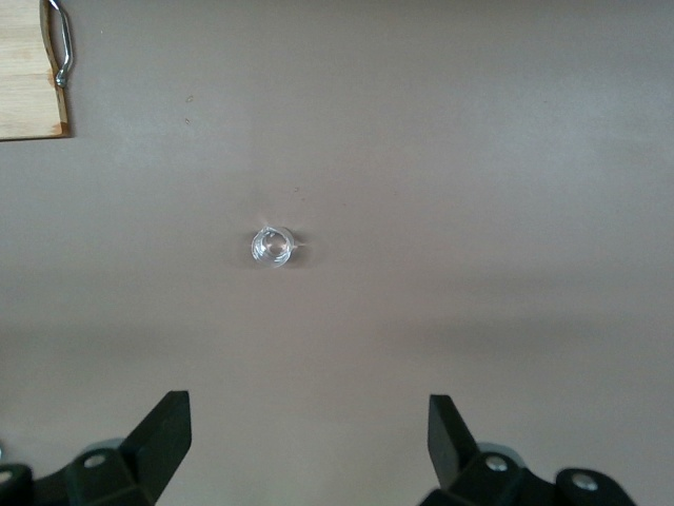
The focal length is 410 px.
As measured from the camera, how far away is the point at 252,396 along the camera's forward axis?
0.595 meters

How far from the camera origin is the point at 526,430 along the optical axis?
60.5cm

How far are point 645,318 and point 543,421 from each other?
0.206 metres

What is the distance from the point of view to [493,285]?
567 millimetres

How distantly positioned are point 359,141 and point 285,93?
113mm

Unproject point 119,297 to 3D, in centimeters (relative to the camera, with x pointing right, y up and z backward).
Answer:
(-30.9, -6.0, -56.9)

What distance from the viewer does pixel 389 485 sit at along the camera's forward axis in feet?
2.038

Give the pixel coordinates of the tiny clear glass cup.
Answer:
(272,246)

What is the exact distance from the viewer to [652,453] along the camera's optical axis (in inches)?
24.07

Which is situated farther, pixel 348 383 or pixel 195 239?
pixel 348 383

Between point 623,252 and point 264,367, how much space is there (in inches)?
20.83

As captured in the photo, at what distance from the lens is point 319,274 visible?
0.564 m

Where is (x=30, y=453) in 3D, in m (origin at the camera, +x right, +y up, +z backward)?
(-0.467, -0.300, -0.610)

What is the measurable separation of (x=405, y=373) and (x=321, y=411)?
5.37 inches

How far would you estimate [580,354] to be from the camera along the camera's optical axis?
1.918 ft

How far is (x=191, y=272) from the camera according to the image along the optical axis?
56.3 cm

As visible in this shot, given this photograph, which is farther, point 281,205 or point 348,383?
point 348,383
